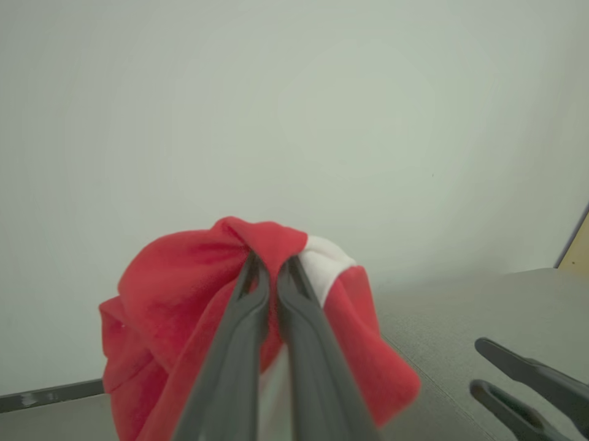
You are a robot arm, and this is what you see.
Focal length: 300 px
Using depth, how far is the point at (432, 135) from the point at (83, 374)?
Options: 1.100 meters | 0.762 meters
1.100 meters
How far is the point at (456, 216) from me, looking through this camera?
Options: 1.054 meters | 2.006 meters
1.054 meters
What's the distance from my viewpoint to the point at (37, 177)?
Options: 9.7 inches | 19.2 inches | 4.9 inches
19.2 inches
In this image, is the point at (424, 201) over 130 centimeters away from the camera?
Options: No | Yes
No
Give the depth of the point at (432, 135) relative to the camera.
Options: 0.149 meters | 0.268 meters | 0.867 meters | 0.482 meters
0.867 meters
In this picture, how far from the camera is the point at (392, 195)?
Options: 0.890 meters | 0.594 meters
0.890 meters
